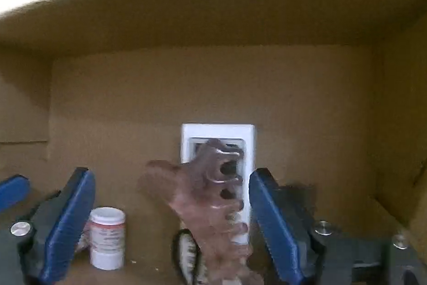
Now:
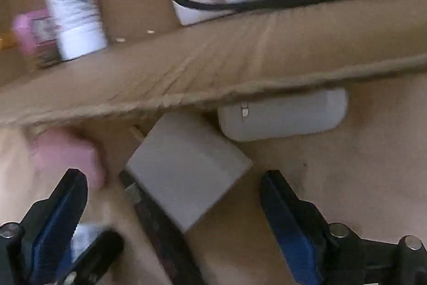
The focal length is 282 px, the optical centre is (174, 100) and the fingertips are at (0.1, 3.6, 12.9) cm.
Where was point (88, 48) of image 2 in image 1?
[109, 267]
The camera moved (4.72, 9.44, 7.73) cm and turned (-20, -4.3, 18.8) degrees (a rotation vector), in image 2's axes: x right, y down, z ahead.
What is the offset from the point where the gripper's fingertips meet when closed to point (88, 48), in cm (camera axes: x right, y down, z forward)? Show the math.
Match in image 1: (109, 267)
Lens distortion: too large to triangulate
Depth ≈ 15.0 cm
Right of the camera ≈ -4.8 cm
Down from the camera ≈ -2.9 cm
Offset = (right, down, depth) − fingertips = (-4.8, -2.9, 15.0) − (0.1, 3.6, 12.9) = (-4.9, -6.5, 2.1) cm
If I closed now, would that point be between the fingertips? no
